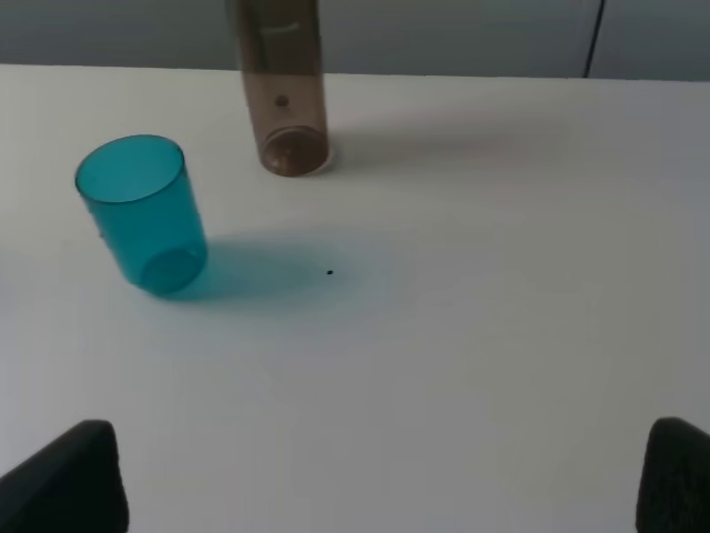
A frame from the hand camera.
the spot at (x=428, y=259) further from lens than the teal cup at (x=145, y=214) Yep.
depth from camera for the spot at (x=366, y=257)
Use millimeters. It's 505mm away.
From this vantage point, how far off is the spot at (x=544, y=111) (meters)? Around 0.625m.
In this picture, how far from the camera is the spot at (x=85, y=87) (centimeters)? Its depth is about 66.6cm.
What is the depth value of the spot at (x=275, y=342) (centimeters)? About 45.5cm.
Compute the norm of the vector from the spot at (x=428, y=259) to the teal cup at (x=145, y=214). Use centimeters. About 20.2cm.
